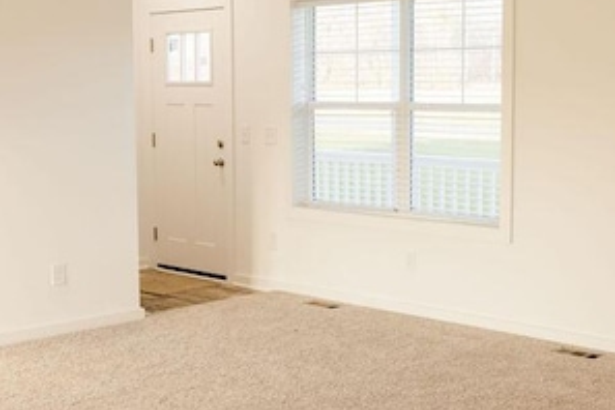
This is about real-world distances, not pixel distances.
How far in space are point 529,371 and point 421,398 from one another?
68cm

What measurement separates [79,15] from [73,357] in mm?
1855

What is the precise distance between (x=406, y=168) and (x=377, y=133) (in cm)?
31

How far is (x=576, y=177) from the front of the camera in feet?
17.3

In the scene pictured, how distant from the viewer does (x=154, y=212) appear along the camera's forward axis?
7.78 meters

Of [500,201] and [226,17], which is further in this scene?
[226,17]

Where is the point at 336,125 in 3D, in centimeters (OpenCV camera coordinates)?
(19, -51, 656)

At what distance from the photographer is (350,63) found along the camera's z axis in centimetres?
642

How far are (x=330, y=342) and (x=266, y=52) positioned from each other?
2.20 metres

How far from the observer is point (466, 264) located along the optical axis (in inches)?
229

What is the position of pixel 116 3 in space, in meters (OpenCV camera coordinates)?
(-1.06, -1.13, 5.90)

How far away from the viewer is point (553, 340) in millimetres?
5401

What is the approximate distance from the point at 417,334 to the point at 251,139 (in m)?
2.01

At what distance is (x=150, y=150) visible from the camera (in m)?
7.75

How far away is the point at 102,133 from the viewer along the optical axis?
5916 mm

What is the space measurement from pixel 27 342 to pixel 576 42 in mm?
3287

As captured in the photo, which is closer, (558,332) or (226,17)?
(558,332)

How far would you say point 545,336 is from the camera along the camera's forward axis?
545 centimetres

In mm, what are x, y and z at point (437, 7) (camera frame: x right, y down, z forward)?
(753, -1142, 5907)

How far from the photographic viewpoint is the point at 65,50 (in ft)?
18.8
